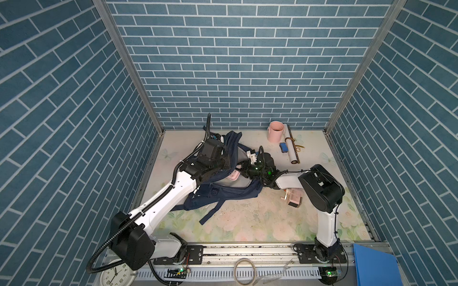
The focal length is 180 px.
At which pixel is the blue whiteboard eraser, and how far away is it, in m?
(284, 148), 1.122 m
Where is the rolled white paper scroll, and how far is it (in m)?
(293, 153), 1.078 m
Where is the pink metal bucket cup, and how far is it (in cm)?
(276, 130), 108.4 cm
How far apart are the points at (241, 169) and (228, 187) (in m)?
0.117
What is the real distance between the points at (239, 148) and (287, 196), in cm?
36.4
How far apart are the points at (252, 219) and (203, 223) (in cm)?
23.8
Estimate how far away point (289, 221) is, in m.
0.851
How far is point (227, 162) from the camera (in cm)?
70.2
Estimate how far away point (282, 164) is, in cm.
106.4
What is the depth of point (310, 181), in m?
0.552
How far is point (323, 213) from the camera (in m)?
0.561
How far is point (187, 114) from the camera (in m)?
1.169
